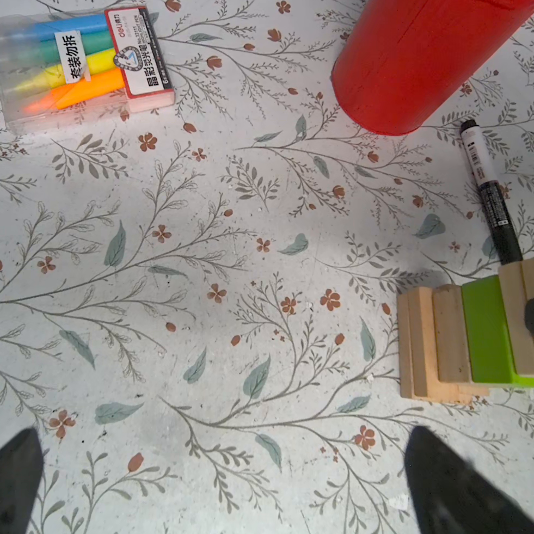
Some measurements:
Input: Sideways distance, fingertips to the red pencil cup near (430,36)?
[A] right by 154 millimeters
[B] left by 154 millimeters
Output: [A] right by 154 millimeters
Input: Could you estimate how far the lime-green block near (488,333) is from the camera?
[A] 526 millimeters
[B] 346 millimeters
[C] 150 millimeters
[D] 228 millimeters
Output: [D] 228 millimeters
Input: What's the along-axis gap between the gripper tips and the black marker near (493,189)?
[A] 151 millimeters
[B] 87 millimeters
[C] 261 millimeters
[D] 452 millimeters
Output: [C] 261 millimeters
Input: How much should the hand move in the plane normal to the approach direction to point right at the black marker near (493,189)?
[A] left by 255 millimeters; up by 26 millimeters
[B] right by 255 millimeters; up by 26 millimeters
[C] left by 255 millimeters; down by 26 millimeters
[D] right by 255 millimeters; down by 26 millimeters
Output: [D] right by 255 millimeters; down by 26 millimeters
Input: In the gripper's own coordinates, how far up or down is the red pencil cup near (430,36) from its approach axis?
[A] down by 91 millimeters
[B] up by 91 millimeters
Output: [B] up by 91 millimeters
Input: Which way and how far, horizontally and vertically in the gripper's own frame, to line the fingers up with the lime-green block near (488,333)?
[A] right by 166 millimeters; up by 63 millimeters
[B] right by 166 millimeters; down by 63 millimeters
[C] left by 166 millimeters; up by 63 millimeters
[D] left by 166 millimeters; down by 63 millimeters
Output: [B] right by 166 millimeters; down by 63 millimeters
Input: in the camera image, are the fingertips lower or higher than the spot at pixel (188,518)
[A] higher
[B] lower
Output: [A] higher
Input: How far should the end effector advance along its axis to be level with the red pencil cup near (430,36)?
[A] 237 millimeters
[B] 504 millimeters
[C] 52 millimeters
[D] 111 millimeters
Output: [A] 237 millimeters
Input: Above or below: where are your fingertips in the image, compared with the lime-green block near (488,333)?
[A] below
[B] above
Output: [A] below
